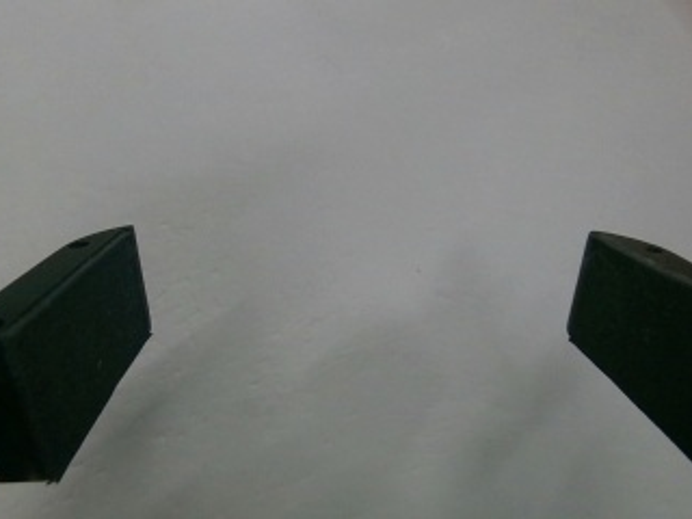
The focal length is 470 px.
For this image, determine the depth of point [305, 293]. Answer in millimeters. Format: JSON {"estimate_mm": 130}
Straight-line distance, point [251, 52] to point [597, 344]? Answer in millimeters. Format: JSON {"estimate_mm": 150}
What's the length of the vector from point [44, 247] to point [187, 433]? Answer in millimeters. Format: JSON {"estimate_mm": 67}
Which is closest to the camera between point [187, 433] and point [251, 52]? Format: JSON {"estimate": "point [187, 433]"}
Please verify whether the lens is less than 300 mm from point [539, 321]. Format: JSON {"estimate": true}
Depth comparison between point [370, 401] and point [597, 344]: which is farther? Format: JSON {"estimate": "point [370, 401]"}
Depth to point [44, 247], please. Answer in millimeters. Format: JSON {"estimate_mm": 128}
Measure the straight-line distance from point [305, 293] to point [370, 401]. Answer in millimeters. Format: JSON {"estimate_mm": 34}
